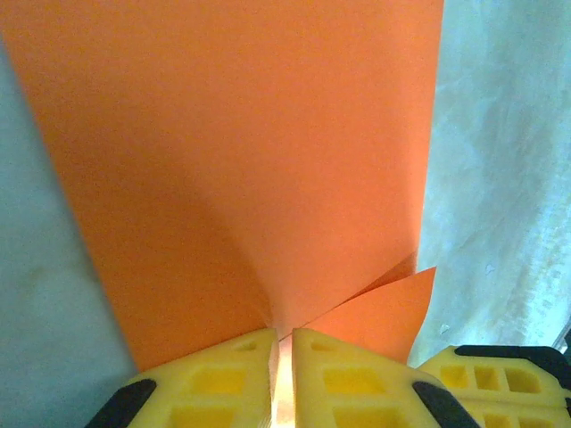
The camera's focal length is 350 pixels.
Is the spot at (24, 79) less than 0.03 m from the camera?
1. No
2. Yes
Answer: 1
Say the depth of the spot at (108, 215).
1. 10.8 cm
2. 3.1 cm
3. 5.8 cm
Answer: 3
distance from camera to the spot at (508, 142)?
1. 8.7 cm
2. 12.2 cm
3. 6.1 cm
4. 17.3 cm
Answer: 4
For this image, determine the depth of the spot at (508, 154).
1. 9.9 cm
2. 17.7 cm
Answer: 2
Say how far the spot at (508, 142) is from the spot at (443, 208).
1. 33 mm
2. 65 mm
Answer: 2
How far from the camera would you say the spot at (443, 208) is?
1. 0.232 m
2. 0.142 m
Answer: 2
